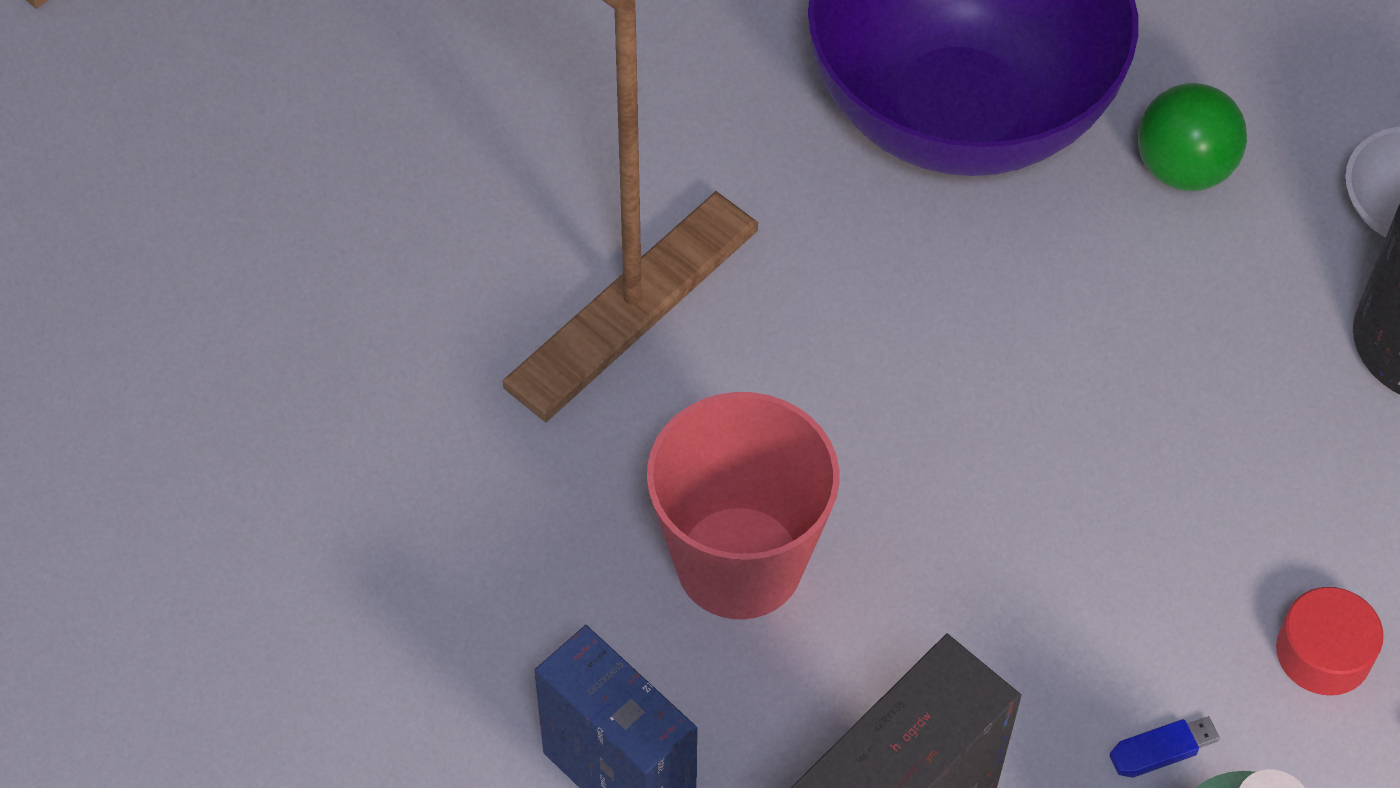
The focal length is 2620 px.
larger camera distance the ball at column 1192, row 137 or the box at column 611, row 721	ball
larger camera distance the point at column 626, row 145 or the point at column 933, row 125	point at column 933, row 125
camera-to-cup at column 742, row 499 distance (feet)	4.2
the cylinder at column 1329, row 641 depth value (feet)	4.0
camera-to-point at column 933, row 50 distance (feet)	4.7
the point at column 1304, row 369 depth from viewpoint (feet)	4.4
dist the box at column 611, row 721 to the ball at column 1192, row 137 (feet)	1.5
